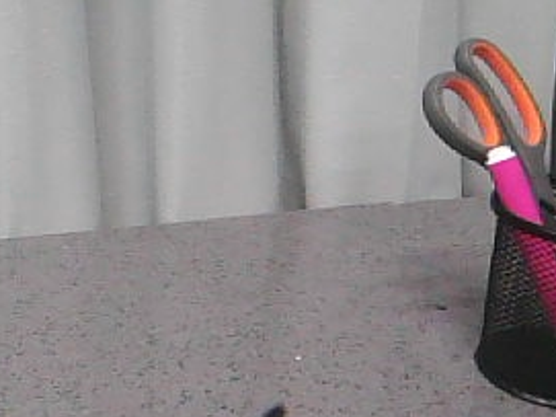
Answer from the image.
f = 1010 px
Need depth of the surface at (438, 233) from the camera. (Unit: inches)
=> 28.6 in
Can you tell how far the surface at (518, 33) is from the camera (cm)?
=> 79.1 cm
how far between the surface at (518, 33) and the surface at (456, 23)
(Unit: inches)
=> 3.0 in
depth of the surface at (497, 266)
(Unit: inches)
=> 20.9 in
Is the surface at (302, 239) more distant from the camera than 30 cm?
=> yes
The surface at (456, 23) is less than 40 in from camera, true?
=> yes
